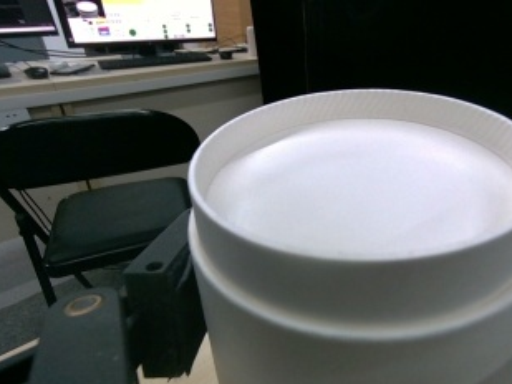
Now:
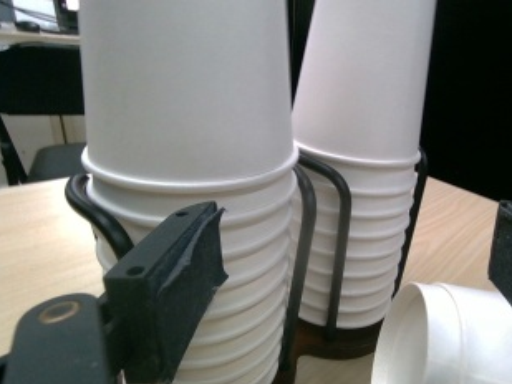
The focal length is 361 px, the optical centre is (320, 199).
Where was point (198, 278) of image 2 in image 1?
on the gripper
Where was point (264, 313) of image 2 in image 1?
out of view
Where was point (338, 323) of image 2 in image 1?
out of view
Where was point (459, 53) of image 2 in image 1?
[496, 58]
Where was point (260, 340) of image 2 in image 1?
out of view
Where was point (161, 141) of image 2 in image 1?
out of view
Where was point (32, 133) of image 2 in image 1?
hidden
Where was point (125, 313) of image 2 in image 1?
on the gripper
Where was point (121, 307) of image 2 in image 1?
on the gripper
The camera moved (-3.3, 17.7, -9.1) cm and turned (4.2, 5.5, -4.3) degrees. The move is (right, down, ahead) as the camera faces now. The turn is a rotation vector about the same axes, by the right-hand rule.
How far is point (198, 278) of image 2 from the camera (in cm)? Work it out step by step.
Match in image 1: it moves with the camera, so can't triangulate
Depth by eye ≈ 8.2 cm
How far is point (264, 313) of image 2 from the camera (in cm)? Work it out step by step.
Match in image 1: out of view, so can't triangulate
Depth by eye ≈ 17.3 cm
